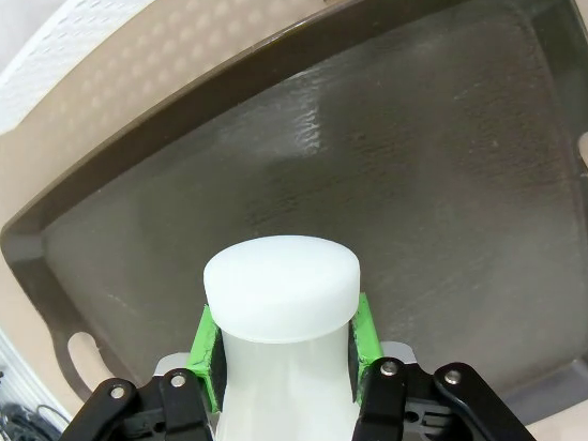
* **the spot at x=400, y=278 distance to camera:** 9in
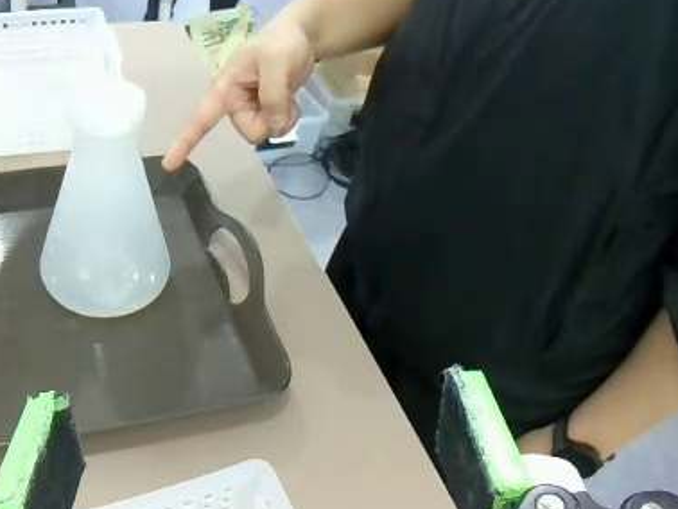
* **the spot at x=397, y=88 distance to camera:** 20in
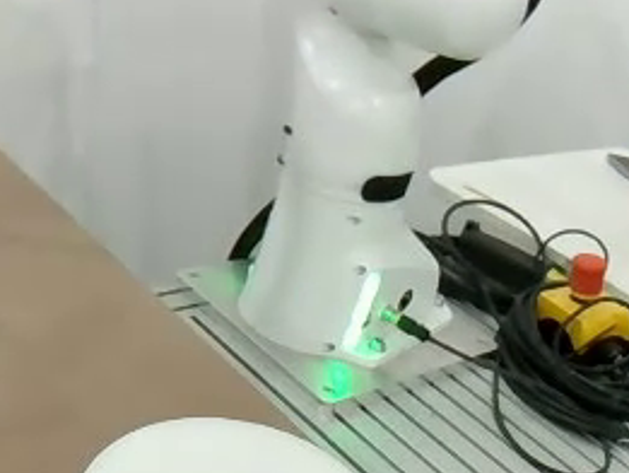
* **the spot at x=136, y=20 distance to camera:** 64in
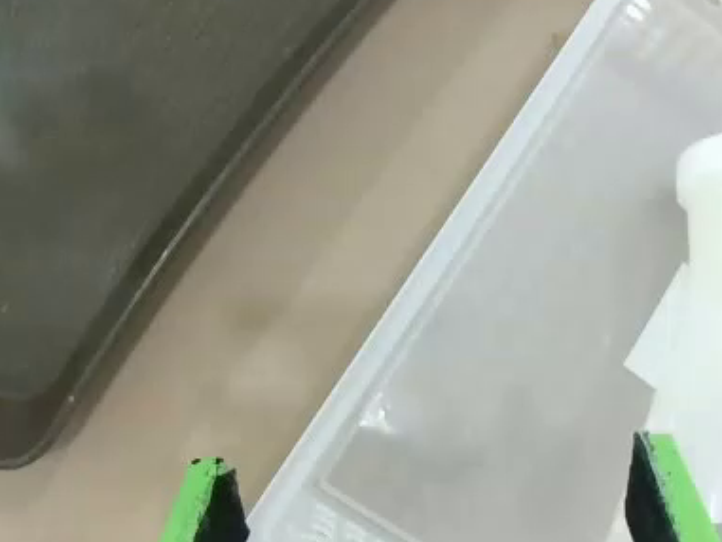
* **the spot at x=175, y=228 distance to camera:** 10in
